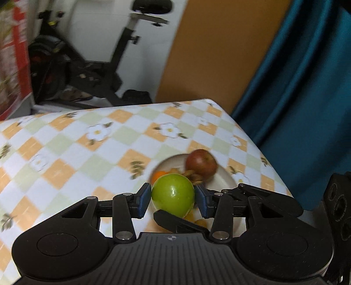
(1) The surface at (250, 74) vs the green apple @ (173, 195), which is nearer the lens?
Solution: the green apple @ (173, 195)
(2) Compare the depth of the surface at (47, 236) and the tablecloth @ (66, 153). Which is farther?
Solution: the tablecloth @ (66, 153)
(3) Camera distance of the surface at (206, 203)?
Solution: 11.0 cm
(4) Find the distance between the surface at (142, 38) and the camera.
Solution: 89.4 cm
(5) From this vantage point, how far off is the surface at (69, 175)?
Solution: 25.7 cm
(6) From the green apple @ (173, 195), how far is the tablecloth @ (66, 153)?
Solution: 26.1 cm
